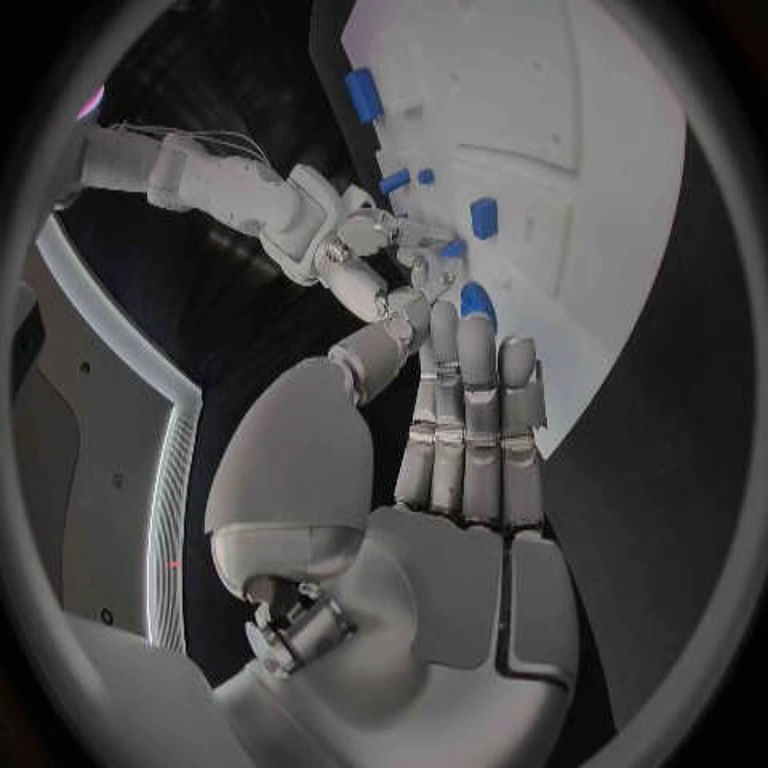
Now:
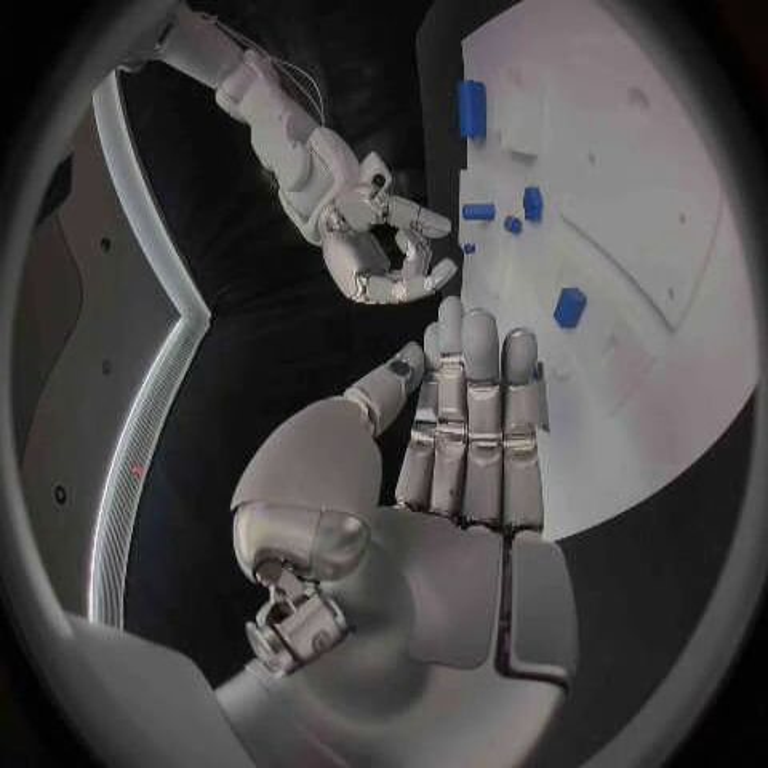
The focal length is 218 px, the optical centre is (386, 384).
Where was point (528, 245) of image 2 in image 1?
[441, 186]
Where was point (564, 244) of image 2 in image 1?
[463, 165]
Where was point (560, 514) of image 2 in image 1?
[551, 417]
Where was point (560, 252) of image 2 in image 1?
[464, 174]
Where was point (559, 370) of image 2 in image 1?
[501, 281]
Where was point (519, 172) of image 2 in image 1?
[414, 126]
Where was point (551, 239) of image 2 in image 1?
[453, 168]
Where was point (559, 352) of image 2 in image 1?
[495, 264]
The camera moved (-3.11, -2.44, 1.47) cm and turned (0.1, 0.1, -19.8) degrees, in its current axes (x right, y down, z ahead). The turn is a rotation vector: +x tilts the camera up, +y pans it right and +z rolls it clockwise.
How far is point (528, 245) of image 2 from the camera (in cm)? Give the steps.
Same point in image 1: (441, 186)
Lens distortion: too large to triangulate
Depth by eye ≈ 16.7 cm
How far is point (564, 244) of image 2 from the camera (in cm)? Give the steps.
Same point in image 1: (463, 165)
Lens distortion: too large to triangulate
Depth by eye ≈ 12.0 cm
